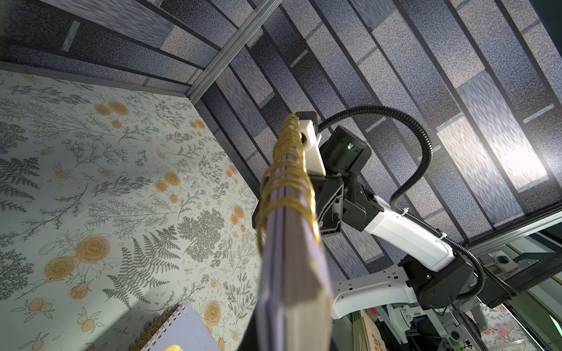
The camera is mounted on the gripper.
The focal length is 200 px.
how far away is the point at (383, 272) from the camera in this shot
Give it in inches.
I'd estimate 18 in.
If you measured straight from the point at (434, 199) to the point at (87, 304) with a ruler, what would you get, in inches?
Around 35 in, point to point.
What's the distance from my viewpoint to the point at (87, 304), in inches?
Approximately 11 in.
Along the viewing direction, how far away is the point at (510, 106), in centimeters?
Roughly 56 cm from the viewpoint.
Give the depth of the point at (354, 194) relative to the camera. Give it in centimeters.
Approximately 32 cm.
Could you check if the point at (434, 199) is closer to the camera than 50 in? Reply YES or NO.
YES
